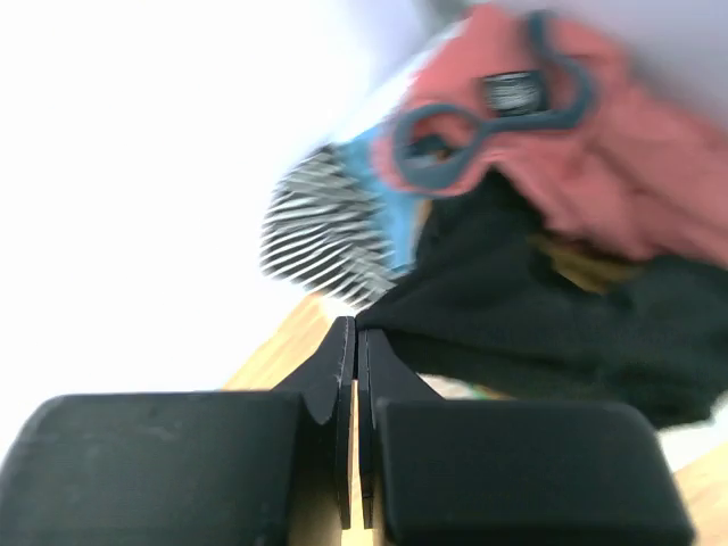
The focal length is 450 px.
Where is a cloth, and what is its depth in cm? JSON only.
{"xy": [324, 245], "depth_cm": 39.2}
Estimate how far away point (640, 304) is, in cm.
24.3
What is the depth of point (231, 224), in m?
0.427
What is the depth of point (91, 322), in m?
0.409
